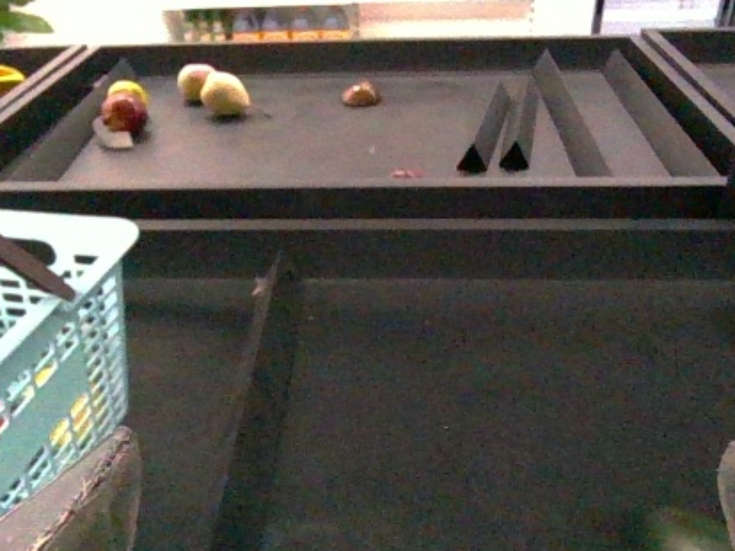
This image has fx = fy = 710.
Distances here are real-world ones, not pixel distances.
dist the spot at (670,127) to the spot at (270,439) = 95.6 cm
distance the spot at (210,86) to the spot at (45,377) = 103.2 cm
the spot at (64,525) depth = 7.7 cm
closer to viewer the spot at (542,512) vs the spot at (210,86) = the spot at (542,512)
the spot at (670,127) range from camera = 124.2 cm
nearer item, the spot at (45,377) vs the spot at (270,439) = the spot at (45,377)
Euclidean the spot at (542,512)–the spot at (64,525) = 55.8 cm
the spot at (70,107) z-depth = 146.7 cm
